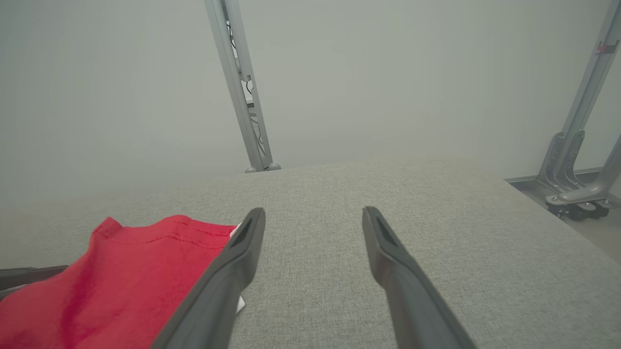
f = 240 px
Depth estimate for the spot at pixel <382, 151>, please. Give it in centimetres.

Around 75.0 centimetres

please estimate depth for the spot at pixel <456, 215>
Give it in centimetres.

Around 27.5 centimetres

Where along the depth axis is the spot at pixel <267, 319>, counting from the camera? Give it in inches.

Around 7.5 inches

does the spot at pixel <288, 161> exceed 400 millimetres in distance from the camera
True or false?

True

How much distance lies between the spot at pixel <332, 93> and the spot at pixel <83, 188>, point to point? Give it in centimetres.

Around 82.2 centimetres

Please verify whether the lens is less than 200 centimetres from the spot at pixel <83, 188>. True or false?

True

